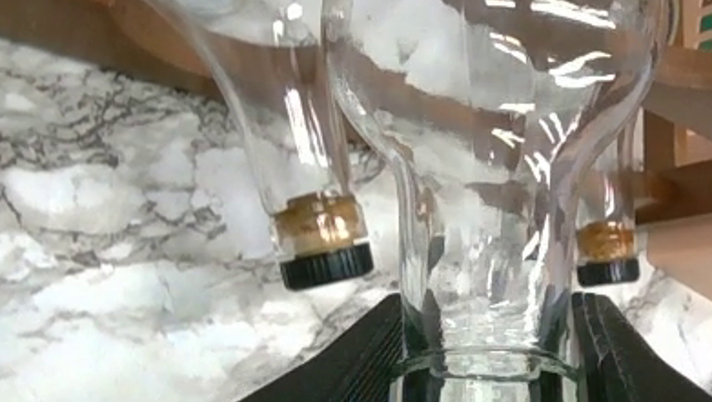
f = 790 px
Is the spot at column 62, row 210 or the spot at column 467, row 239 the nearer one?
the spot at column 467, row 239

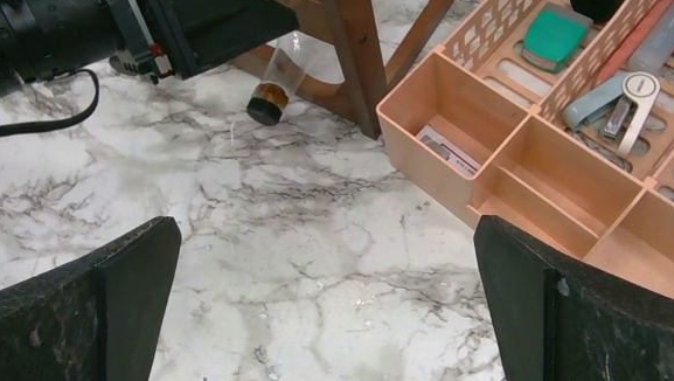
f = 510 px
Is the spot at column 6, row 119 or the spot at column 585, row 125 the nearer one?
the spot at column 585, row 125

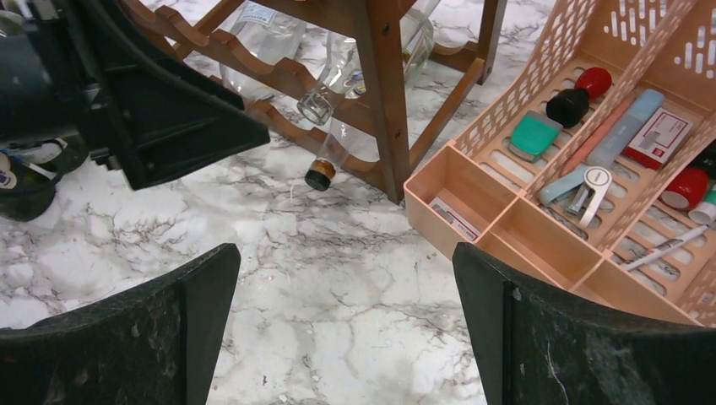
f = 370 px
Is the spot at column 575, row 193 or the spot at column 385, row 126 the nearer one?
the spot at column 385, row 126

